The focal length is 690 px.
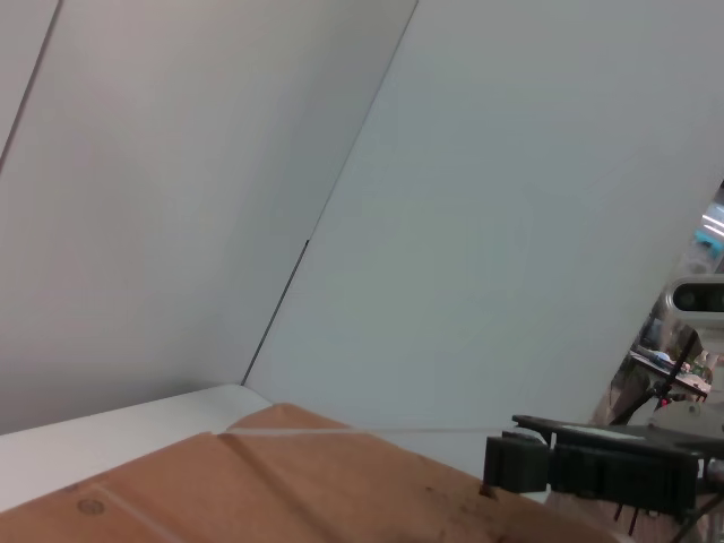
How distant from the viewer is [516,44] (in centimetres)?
78.1

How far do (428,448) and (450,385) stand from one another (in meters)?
0.085

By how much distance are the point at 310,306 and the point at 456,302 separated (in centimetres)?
20.0

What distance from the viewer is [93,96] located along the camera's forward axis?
0.573 metres

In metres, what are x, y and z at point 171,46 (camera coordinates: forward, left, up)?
(0.608, 0.160, 0.199)

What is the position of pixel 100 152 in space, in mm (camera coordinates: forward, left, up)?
(602, 221, 106)

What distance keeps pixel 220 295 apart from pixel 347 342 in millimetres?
174

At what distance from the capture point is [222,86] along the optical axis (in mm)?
673

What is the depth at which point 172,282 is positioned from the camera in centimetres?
74.5

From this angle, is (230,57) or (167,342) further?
(167,342)

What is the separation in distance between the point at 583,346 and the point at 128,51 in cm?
53.7

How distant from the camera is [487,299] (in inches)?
31.35

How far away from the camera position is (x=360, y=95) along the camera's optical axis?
2.760 ft

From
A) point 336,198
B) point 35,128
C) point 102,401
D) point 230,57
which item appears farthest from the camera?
point 336,198

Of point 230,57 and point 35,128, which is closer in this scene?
point 35,128

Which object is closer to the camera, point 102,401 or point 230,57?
point 230,57

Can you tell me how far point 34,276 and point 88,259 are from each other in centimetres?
5.2

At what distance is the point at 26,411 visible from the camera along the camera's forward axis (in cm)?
67.7

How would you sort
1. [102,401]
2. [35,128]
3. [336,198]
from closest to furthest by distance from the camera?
[35,128] < [102,401] < [336,198]

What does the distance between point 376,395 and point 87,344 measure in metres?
0.347

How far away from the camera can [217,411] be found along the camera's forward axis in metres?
0.834

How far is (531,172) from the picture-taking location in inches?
30.45

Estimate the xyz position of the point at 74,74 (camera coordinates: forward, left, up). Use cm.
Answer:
(55.2, 22.2, 15.9)
